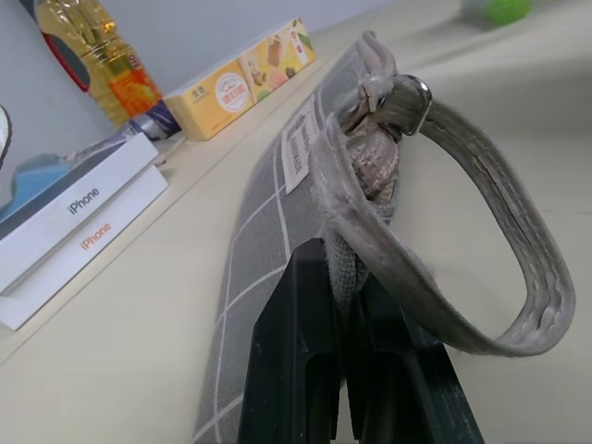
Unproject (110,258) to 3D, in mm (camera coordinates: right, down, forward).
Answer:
(-149, 28, 293)

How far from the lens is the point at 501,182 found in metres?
0.07

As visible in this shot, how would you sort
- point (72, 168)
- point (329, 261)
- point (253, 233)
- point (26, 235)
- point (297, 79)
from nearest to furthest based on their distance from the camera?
point (329, 261), point (253, 233), point (26, 235), point (72, 168), point (297, 79)

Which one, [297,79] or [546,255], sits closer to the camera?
[546,255]

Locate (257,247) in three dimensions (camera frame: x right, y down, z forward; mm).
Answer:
(-15, 9, 147)

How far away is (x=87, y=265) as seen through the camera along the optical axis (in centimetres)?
30.2

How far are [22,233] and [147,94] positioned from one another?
0.37 m

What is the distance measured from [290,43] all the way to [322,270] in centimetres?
48.6

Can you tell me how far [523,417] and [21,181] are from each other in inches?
17.72

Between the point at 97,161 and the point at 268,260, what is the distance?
0.910ft

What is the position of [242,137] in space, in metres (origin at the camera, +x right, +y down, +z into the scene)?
(-0.055, -0.091, 0.385)

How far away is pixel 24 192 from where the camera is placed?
36.7 cm

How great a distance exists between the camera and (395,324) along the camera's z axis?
6.2 cm

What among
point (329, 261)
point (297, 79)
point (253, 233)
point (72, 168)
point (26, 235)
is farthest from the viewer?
point (297, 79)

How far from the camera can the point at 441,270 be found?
0.444 ft

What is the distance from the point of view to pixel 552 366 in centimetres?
9.2

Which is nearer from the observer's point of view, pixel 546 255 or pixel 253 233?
pixel 546 255

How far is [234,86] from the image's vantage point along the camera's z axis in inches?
17.45

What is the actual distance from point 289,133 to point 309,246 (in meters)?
0.11

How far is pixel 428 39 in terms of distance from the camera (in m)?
0.36

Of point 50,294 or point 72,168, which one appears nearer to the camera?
point 50,294

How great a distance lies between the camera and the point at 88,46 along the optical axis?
1.723ft

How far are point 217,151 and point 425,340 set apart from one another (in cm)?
35.3
